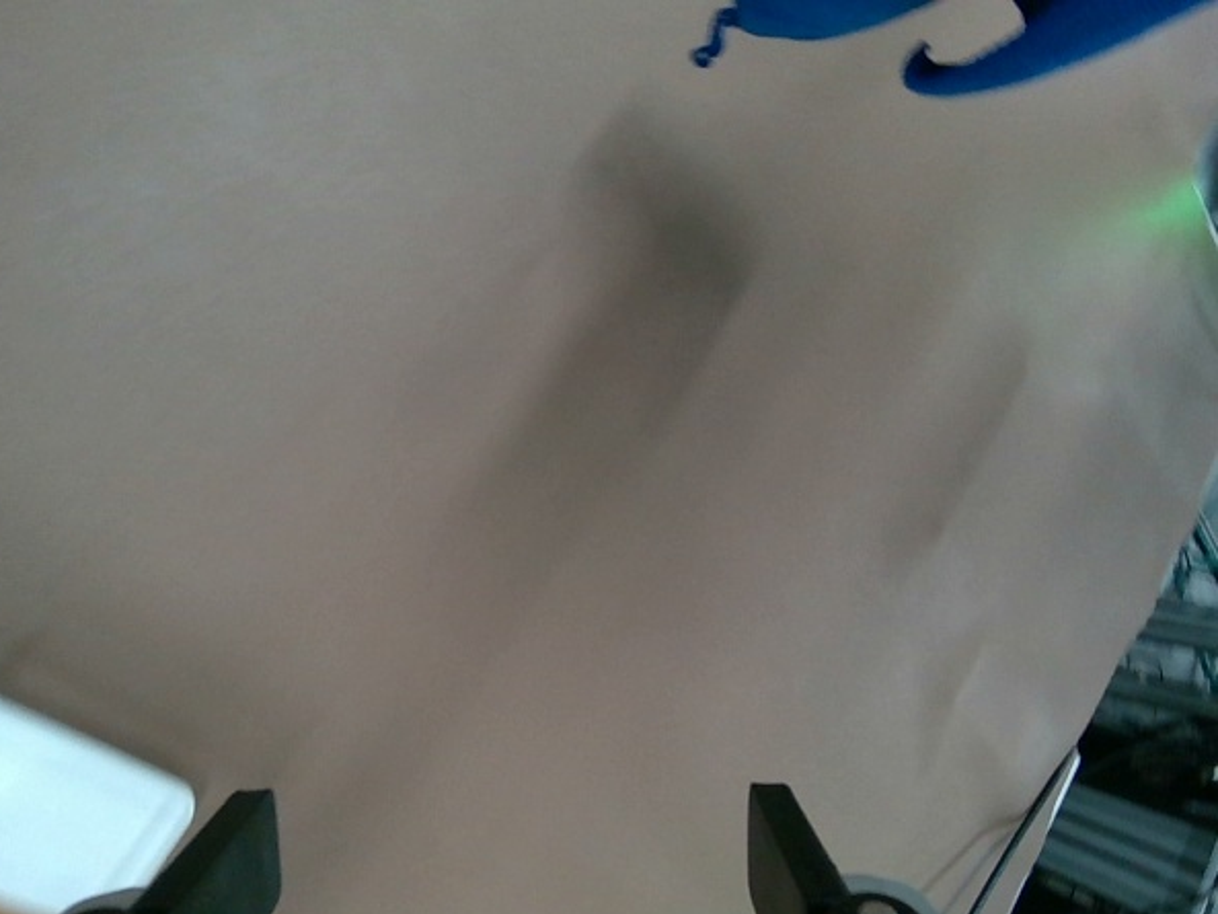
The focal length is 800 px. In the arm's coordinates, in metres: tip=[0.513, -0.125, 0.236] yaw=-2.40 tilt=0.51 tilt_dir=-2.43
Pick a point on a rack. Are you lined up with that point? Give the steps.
Rack: at (7, 791)
Going straight down, the gripper lands at: (294, 592)
Gap right in the image ≈ -0.117 m
Gap up in the image ≈ -0.065 m
Image right, in the arm's axes = (cos(yaw), sin(yaw)) = (cos(-2.40), sin(-2.40)) = (-0.737, -0.675)
Image up, in the arm's axes = (-sin(yaw), cos(yaw)) = (0.675, -0.737)
Move = gap right · image right + gap up · image up = -0.117 · (-0.737, -0.675) + (-0.065) · (0.675, -0.737) = (0.042, 0.127) m
Target = tip + move = (0.513, -0.125) + (0.042, 0.127) = (0.555, 0.002) m
Length of the move = √(0.042² + 0.127²) = 0.134 m
Lined up (within 0.02 m)? 0.134 ≥ 0.02, so no
